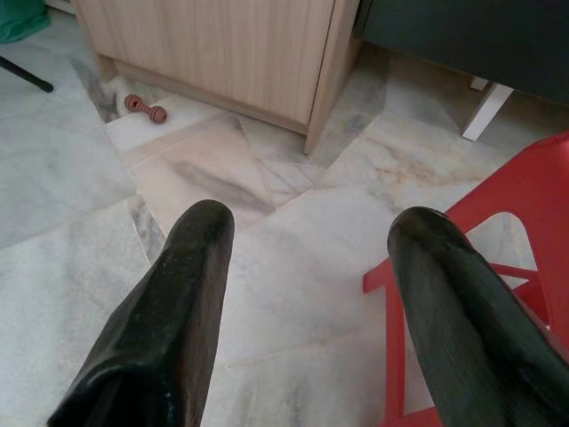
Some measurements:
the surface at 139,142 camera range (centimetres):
83.2
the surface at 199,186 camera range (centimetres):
78.6
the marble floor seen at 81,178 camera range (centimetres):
76.5
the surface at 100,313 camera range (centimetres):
62.1
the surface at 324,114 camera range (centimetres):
84.3
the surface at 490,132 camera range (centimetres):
99.6
